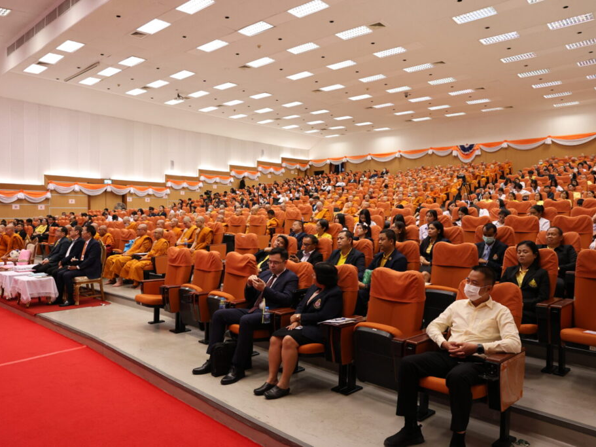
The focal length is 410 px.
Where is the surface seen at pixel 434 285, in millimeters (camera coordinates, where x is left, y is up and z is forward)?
(-1252, -564, 3809)

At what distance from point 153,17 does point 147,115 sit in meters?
10.7

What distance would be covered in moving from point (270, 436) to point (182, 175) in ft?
67.4

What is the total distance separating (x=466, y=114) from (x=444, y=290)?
19977 mm

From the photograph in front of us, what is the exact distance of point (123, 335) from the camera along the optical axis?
4.62m

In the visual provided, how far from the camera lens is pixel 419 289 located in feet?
9.98

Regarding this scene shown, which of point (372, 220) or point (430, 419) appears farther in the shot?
point (372, 220)

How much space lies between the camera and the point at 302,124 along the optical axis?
2287 centimetres

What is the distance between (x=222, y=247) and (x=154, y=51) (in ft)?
24.8

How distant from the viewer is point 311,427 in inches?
103

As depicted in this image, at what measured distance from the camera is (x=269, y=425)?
2.62m

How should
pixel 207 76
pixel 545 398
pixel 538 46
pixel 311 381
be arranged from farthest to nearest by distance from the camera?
pixel 207 76, pixel 538 46, pixel 311 381, pixel 545 398

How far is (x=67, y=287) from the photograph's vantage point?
20.4ft

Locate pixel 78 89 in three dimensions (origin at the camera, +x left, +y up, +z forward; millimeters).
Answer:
(8862, 5376, 16449)

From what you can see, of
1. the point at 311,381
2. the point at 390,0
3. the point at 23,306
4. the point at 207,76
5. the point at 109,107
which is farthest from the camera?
the point at 109,107

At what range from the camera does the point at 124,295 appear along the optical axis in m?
6.38

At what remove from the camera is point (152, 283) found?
5.05 m

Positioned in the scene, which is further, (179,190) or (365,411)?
(179,190)

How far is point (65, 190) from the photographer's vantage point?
17.3 meters

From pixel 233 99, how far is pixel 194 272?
45.5ft

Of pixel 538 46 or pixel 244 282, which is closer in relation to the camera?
pixel 244 282

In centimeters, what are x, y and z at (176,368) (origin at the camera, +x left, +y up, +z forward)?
(107, -128, 362)

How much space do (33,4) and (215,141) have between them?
43.5ft
